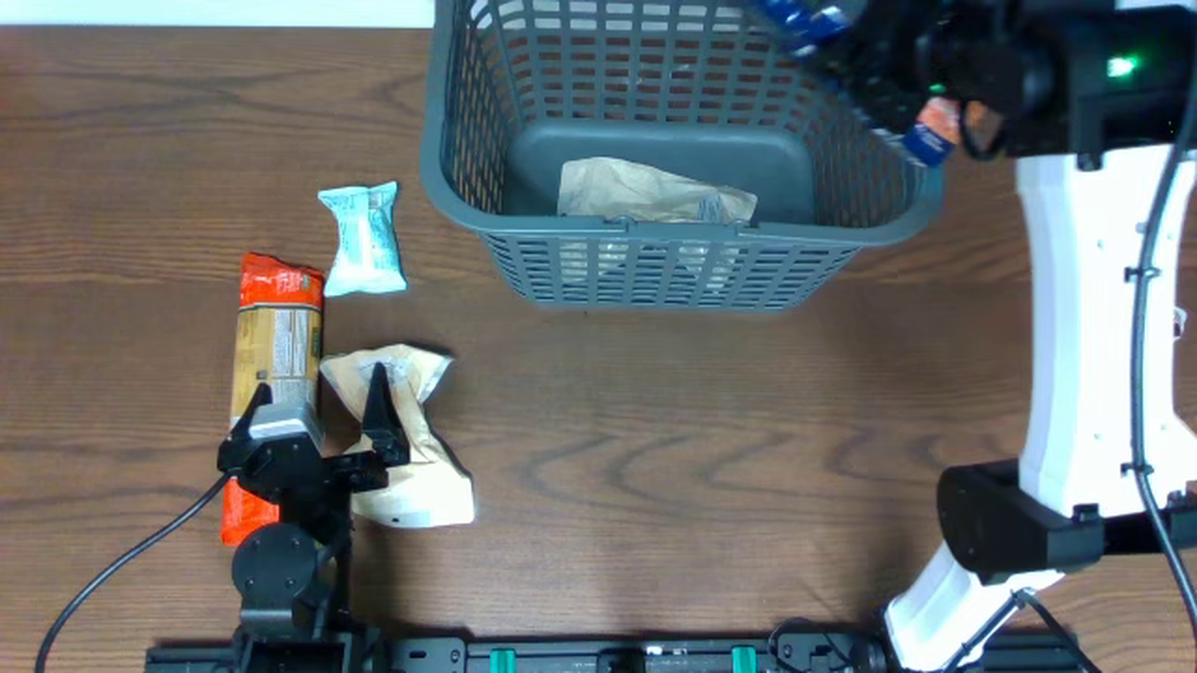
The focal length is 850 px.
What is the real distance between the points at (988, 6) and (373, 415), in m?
0.521
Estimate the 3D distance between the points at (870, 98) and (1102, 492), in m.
0.275
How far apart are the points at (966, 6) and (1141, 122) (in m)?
0.141
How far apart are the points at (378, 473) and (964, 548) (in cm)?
44.7
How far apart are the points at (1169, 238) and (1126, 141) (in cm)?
5.3
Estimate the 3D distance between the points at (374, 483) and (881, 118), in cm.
48.8
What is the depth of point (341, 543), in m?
0.671
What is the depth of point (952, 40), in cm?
48.6
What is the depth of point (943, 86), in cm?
50.8
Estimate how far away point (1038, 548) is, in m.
0.433
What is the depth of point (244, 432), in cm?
69.5
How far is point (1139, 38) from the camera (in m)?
0.388
